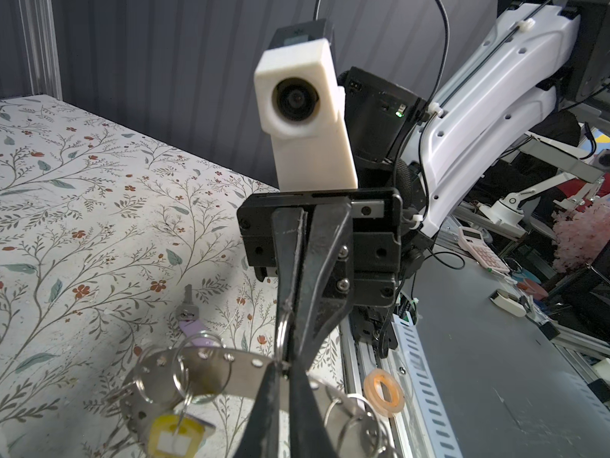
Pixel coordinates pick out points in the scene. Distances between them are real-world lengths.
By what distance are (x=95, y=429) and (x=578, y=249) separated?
327.1 cm

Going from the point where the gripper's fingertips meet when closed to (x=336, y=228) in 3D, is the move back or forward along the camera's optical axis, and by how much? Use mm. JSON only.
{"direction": "forward", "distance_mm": 47}

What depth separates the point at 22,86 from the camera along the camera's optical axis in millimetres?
519

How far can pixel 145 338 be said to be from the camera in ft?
0.833

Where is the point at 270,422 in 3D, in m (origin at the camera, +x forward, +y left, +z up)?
(0.066, 0.009, -0.047)

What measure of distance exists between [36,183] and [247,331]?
1.204 ft

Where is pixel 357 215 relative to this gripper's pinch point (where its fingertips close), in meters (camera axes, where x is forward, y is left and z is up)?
(0.071, -0.041, 0.059)

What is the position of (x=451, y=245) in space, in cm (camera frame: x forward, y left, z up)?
(80.7, -43.1, -4.7)

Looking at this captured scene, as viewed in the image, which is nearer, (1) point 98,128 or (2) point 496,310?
(1) point 98,128

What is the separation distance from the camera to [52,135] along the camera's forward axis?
434 millimetres

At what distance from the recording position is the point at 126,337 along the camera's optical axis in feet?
0.806

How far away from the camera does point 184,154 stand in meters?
0.581

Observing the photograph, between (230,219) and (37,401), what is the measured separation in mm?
322

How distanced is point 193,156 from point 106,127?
7.44 inches

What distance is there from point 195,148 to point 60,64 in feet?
1.122

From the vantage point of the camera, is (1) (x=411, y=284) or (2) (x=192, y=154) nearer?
(1) (x=411, y=284)

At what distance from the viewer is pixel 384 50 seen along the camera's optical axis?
0.543 meters

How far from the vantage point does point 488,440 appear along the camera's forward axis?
33.9 cm

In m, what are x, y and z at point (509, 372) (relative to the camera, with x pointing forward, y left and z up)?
(0.457, -0.335, -0.222)

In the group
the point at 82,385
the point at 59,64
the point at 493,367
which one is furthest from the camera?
the point at 59,64

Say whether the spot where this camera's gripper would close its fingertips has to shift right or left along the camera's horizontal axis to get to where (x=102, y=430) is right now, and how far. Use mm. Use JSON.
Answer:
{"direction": "left", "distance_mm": 152}

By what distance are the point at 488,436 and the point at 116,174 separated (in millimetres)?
662

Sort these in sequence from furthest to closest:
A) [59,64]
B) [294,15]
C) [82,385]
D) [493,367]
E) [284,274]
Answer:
1. [59,64]
2. [294,15]
3. [493,367]
4. [82,385]
5. [284,274]

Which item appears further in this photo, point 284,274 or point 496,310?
point 496,310

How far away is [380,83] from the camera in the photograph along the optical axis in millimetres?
204

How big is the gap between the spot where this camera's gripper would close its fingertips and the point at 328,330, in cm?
5.3

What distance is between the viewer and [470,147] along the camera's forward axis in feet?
1.040
